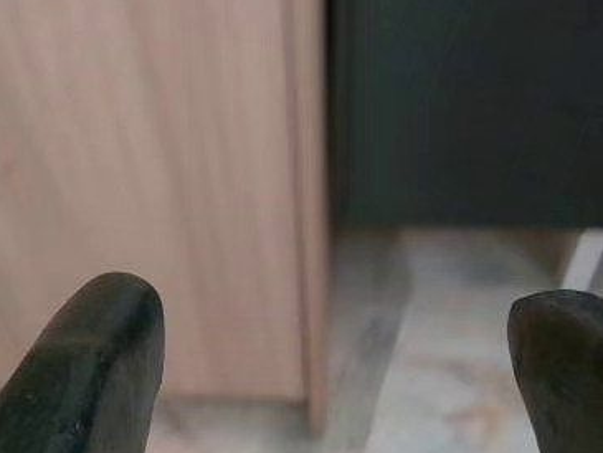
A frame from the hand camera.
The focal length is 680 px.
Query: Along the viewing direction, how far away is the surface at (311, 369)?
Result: 73.5 cm
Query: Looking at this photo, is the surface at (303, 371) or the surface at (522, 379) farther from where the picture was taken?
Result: The surface at (303, 371)
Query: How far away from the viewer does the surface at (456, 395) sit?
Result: 88.5 cm
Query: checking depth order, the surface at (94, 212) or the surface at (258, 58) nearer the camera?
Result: The surface at (258, 58)
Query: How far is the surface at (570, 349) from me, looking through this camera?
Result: 8.4 cm
